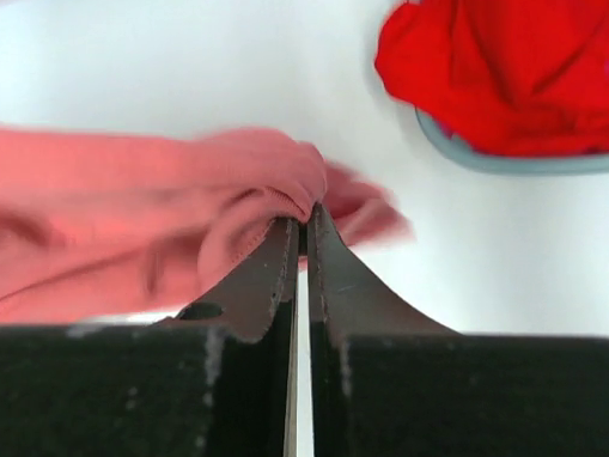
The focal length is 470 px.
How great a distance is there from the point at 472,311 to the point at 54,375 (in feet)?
1.540

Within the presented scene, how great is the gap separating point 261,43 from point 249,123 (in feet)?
0.358

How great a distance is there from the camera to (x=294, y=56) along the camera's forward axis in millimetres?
571

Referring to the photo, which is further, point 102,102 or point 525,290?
point 102,102

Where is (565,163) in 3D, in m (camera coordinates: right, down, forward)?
(0.239, -0.060, 0.425)

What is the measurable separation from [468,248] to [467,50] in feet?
0.633

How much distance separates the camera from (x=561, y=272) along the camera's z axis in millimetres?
447

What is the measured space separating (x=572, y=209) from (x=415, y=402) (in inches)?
19.35

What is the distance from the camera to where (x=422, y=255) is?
1.590 feet

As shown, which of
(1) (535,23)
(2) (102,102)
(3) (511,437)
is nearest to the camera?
(3) (511,437)

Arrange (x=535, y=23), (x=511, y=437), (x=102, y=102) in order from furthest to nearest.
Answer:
(x=102, y=102) → (x=535, y=23) → (x=511, y=437)

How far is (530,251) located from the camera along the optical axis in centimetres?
45.8

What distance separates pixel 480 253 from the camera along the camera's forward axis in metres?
0.470

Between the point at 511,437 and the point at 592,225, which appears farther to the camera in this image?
the point at 592,225

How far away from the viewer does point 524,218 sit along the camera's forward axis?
0.465 metres

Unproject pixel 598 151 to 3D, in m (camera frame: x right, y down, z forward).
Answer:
(0.269, -0.070, 0.423)

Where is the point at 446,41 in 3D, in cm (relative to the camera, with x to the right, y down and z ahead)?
(13.9, -18.3, 45.2)

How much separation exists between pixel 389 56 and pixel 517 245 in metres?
0.226

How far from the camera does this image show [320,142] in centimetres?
53.9

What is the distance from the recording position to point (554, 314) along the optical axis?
17.41 inches

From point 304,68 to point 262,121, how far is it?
0.269 ft

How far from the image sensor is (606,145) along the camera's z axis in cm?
41.6
